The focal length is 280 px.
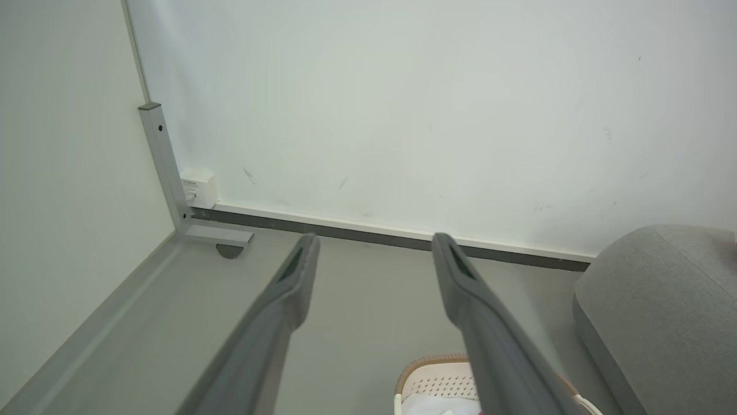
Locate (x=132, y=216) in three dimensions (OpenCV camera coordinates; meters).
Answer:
(-0.483, -0.007, 0.553)

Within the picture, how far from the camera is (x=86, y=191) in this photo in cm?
44.8

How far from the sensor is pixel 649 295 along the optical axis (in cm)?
48.4

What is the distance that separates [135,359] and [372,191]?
641 millimetres

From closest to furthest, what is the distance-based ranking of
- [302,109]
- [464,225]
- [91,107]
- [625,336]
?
1. [91,107]
2. [625,336]
3. [302,109]
4. [464,225]

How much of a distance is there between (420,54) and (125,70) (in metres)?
0.575

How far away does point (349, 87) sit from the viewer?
64.7cm

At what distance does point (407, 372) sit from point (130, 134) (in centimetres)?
66.0

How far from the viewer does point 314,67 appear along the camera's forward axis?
62.8 centimetres

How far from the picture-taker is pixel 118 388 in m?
0.472

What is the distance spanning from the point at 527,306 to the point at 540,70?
592 mm

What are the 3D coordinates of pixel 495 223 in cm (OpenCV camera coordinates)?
(37.3, 1.1, 83.3)

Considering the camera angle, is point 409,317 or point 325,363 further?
point 409,317

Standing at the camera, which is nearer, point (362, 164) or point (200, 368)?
point (200, 368)

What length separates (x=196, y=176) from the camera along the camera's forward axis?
76.9 cm

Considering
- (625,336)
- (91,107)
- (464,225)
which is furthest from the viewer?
(464,225)

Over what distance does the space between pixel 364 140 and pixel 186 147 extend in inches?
19.22

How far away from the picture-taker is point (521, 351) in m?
0.061

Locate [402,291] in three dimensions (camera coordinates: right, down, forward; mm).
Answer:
(87, 191, 747)

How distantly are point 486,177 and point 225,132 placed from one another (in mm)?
698

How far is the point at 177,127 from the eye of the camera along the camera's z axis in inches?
28.42

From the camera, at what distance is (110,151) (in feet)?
1.579

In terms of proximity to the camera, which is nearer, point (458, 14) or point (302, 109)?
point (458, 14)
